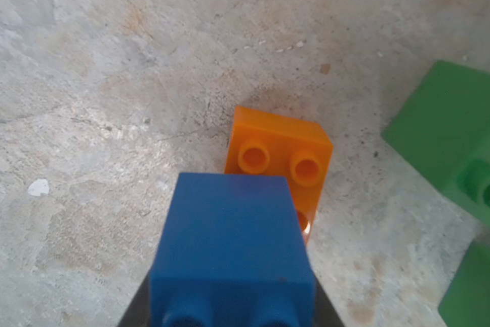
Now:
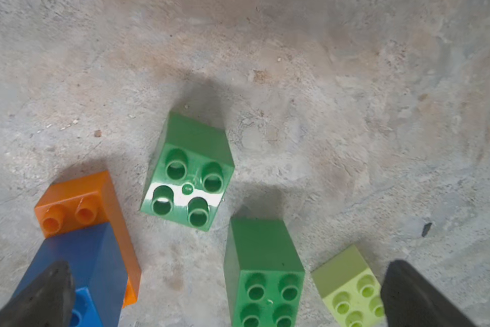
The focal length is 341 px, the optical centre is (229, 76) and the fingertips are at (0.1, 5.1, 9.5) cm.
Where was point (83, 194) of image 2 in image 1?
[313, 140]
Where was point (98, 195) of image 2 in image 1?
[328, 152]
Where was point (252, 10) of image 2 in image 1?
out of view
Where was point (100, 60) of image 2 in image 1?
out of view
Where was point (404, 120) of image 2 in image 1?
out of view
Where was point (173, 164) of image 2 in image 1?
out of view
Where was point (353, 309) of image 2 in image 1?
out of view
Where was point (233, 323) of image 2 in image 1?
out of view
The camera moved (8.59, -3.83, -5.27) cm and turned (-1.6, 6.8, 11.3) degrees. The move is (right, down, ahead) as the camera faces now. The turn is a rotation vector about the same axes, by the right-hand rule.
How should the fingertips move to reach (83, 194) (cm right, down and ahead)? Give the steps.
Same point in image 1: (313, 140)
Lens distortion: small
With the camera's turn undone = (313, 140) rotated by (1.6, -6.8, -11.3) degrees = (281, 116)
Shift in x = 281 - 83 = 198 px
Pixels from centre = 281 - 229 = 52 px
Depth = (focal length · move right - pixels from centre · move ahead) / shift = (341 · 8.59 - 52 · (-5.27)) / 198 = (2929.19 - (-274.04)) / 198 = 3203.23 / 198 = 16.2 cm
Right of the camera ≈ -6.9 cm
Down from the camera ≈ 5.2 cm
From the fingertips = (right, down, depth) - fingertips = (-6.9, 5.2, 16.2) - (0.1, 5.1, 9.5) = (-7.0, 0.1, 6.7) cm
Is that point where the fingertips would close? no
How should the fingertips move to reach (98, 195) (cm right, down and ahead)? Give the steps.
Same point in image 1: (328, 152)
Lens distortion: small
With the camera's turn undone = (328, 152) rotated by (1.6, -6.8, -11.3) degrees = (297, 124)
Shift in x = 297 - 98 = 199 px
Pixels from centre = 297 - 229 = 68 px
Depth = (focal length · move right - pixels from centre · move ahead) / shift = (341 · 8.59 - 68 · (-5.27)) / 199 = (2929.19 - (-358.36)) / 199 = 3287.55 / 199 = 16.5 cm
Right of the camera ≈ -6.3 cm
Down from the camera ≈ 5.4 cm
From the fingertips = (right, down, depth) - fingertips = (-6.3, 5.4, 16.5) - (0.1, 5.1, 9.5) = (-6.4, 0.3, 7.0) cm
Is that point where the fingertips would close? no
